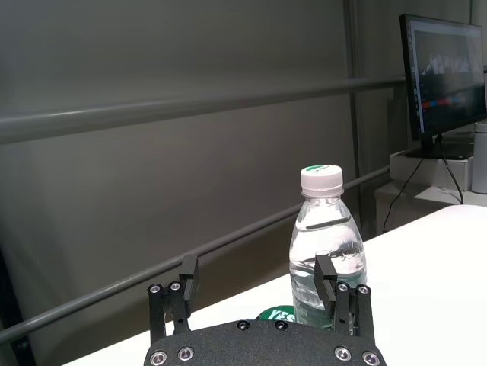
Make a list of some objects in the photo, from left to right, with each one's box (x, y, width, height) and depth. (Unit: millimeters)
- green object: [257, 306, 38, 17], 349 mm
- clear plastic water bottle: [289, 165, 77, 163], 224 mm
- white box: [390, 152, 83, 39], 1008 mm
- black computer monitor: [399, 14, 88, 145], 935 mm
- gray cylindrical container: [472, 120, 15, 74], 896 mm

